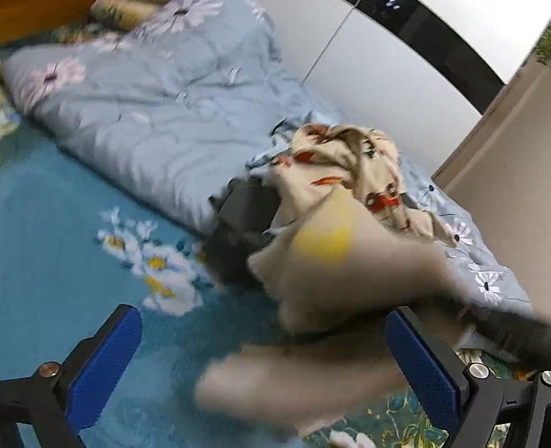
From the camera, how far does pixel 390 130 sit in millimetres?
1590

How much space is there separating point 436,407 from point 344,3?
168.3cm

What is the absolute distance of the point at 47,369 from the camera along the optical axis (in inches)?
2.31

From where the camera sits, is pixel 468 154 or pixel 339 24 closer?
pixel 339 24

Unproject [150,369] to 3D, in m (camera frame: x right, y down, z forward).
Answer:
(-0.132, 0.157, 0.268)

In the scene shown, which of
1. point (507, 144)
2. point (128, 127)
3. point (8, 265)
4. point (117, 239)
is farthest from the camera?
point (507, 144)

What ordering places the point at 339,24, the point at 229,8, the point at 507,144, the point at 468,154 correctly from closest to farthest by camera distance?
the point at 229,8 → the point at 339,24 → the point at 507,144 → the point at 468,154

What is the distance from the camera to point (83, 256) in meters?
0.31

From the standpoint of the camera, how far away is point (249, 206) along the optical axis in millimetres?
409

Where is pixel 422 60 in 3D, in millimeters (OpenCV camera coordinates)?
(829, -897, 1309)

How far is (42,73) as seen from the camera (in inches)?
14.60

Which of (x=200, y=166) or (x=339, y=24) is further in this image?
(x=339, y=24)

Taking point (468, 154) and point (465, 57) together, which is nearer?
point (465, 57)

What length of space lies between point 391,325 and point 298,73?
162.7cm

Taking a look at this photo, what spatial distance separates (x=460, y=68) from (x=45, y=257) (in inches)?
75.59

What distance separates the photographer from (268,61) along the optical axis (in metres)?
1.07

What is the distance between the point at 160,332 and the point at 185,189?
0.21m

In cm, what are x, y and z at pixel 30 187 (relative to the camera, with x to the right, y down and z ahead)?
(-35.0, -5.2, 31.2)

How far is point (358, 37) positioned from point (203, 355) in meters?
1.60

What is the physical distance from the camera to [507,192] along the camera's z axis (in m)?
2.07

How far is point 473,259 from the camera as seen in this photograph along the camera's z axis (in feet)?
2.88

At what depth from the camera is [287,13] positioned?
1276 mm

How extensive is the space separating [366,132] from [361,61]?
48.25 inches
